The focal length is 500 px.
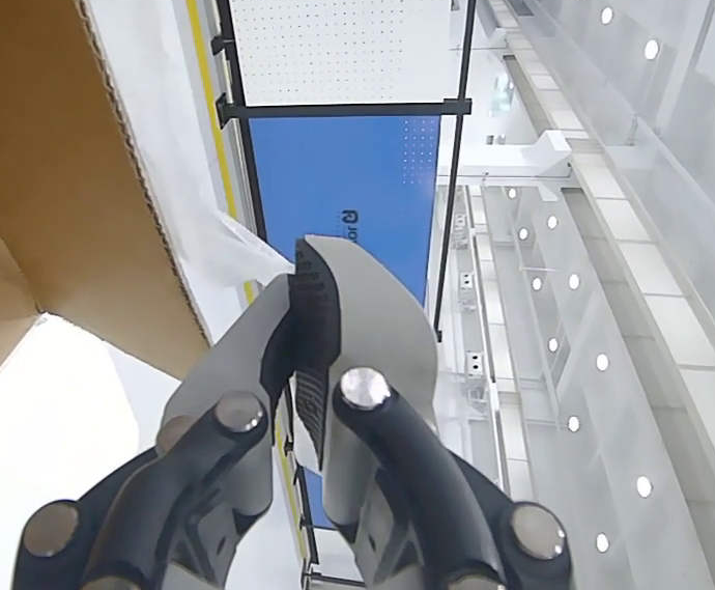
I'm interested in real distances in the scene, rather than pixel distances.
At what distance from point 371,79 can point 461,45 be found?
41.1cm

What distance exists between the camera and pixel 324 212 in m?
2.679

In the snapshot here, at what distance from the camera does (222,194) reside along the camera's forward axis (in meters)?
2.366

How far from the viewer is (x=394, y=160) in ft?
8.050

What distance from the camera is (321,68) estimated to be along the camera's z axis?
7.204 ft

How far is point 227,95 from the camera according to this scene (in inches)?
91.06

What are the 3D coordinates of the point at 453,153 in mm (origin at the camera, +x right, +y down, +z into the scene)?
(440, -636, 2395)

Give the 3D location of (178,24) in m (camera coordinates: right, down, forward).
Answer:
(-0.705, -1.031, 1.834)

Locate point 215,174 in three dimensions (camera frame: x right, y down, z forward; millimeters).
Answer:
(-672, -522, 2264)

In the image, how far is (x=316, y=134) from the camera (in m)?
2.400

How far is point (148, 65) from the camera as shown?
5.434 feet

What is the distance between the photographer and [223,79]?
2.260m

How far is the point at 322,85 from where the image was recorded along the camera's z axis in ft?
7.368
